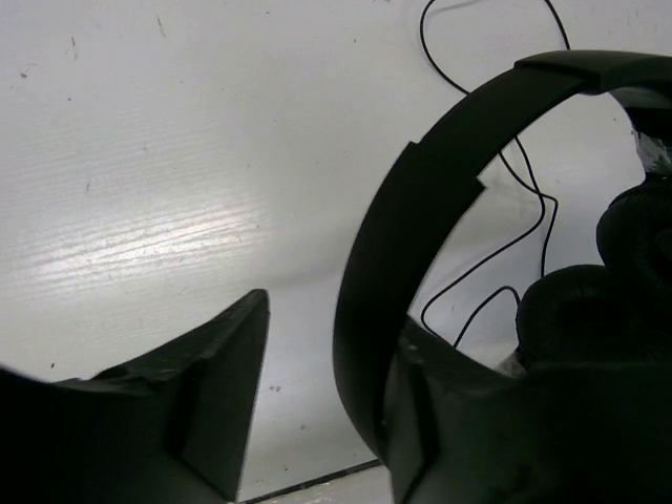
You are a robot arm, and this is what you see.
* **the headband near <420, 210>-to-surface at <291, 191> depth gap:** 233 millimeters
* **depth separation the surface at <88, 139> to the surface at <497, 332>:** 58 millimeters
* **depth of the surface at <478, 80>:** 357 millimeters
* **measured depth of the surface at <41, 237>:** 303 millimeters
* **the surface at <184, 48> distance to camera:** 317 millimeters
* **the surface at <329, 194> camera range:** 338 millimeters
